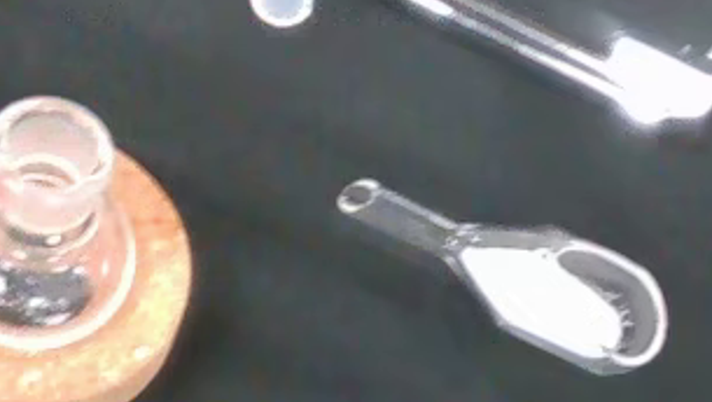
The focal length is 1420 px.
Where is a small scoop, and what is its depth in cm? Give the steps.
Location: (563, 293)
Endpoints: (349, 186), (662, 343)
Apparent size = √((662 - 349)² + (343 - 186)²) = 350 px
True size ≈ 10.8 cm
Distance = focal length × true size / apparent size = 1420 × 10.8 / 350 = 43.8 cm
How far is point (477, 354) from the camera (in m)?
0.437
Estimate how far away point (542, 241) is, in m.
0.436
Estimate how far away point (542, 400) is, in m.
0.440
